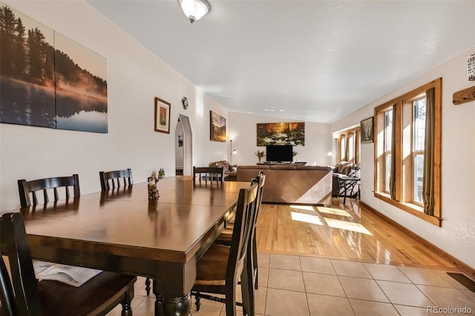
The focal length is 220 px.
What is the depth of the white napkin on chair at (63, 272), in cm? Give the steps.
Endpoints: (33, 261), (101, 272)
Real span ≈ 34.4 cm
Span in pixels = √((101 - 33)² + (272 - 261)²) = 69 px
Distance from the camera = focal length × real span / span in pixels = 220 × 34.4 / 69 = 109.7 cm
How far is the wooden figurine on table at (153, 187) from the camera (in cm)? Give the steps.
Endpoints: (152, 171), (154, 199)
Real span ≈ 20.2 cm
Span in pixels = √((154 - 152)² + (199 - 171)²) = 28 px
Distance from the camera = focal length × real span / span in pixels = 220 × 20.2 / 28 = 158.7 cm
